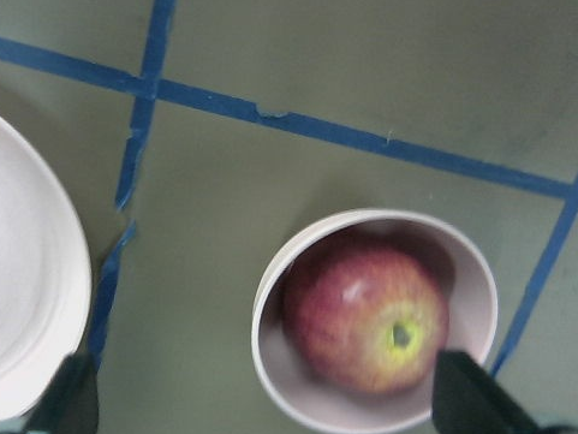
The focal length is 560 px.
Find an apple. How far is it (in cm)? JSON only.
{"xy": [369, 319], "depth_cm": 24.8}
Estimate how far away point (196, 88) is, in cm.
27.3
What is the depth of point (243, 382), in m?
0.33
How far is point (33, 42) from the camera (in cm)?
25.9
